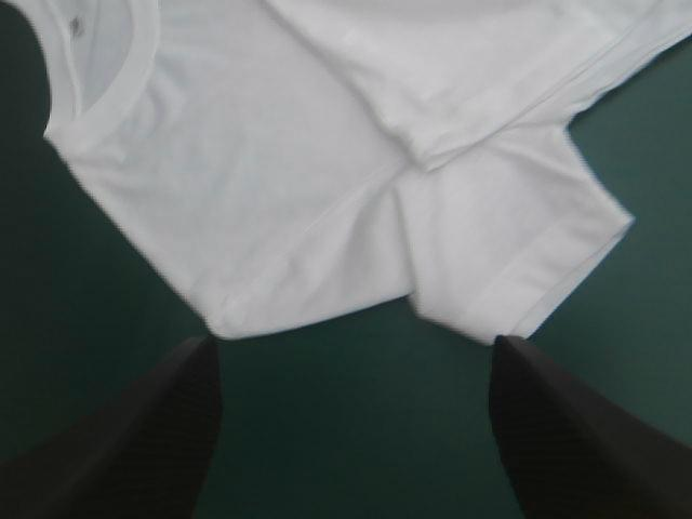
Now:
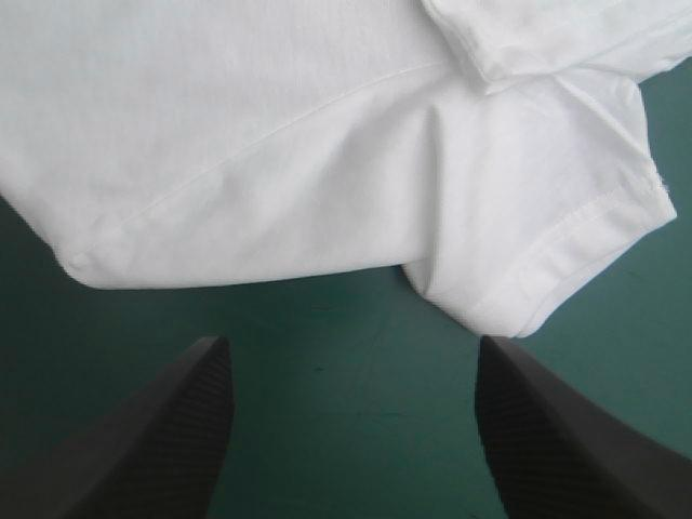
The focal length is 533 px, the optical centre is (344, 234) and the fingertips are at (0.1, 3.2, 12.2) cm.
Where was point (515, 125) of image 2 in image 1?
[463, 184]
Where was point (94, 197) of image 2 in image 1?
[221, 286]
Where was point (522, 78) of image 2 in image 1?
[453, 153]
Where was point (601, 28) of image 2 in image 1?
[512, 99]
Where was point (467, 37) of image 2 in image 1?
[405, 138]
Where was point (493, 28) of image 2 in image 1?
[426, 125]
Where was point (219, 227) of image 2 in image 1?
[289, 292]
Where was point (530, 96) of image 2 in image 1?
[472, 160]
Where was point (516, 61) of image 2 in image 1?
[443, 143]
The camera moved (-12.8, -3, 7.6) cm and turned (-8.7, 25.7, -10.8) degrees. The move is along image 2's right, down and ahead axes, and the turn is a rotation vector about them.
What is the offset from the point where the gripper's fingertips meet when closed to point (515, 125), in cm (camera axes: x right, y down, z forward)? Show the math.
Match in image 1: (463, 184)
Lens distortion: small
Corrected for the turn = (463, 184) rotated by (8.7, -25.7, 10.8) degrees = (236, 101)
Shift in x = 236 - 515 = -279 px
Pixels from centre = 236 - 344 = -108 px
Depth = (focal length * move right - pixels from centre * move ahead) / shift = (533 * (-12.8) - (-108) * 7.6) / (-279) = (-6822.4 - (-820.8)) / (-279) = -6001.6 / (-279) = 21.5 cm
Right of the camera = (x - centre x) * depth / focal length = (515 - 344) * 21.5 / 533 = 6.9 cm
Down from the camera = (y - centre y) * depth / focal length = (125 - 234) * 21.5 / 533 = -4.4 cm
From the fingertips = (right, down, depth) - fingertips = (6.9, -4.4, 21.5) - (0.1, 3.2, 12.2) = (6.8, -7.6, 9.3) cm
Between the fingers? no
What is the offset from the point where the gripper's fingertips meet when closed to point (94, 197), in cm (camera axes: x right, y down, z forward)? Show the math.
Match in image 1: (221, 286)
Lens distortion: small
Corrected for the turn = (221, 286) rotated by (8.7, -25.7, 10.8) degrees = (-84, 150)
Shift in x = -84 - 94 = -178 px
Pixels from centre = -84 - 344 = -428 px
Depth = (focal length * move right - pixels from centre * move ahead) / shift = (533 * (-12.8) - (-428) * 7.6) / (-178) = (-6822.4 - (-3252.8)) / (-178) = -3569.6 / (-178) = 20.1 cm
Right of the camera = (x - centre x) * depth / focal length = (94 - 344) * 20.1 / 533 = -9.4 cm
Down from the camera = (y - centre y) * depth / focal length = (197 - 234) * 20.1 / 533 = -1.4 cm
From the fingertips = (right, down, depth) - fingertips = (-9.4, -1.4, 20.1) - (0.1, 3.2, 12.2) = (-9.5, -4.6, 7.9) cm
Between the fingers? no
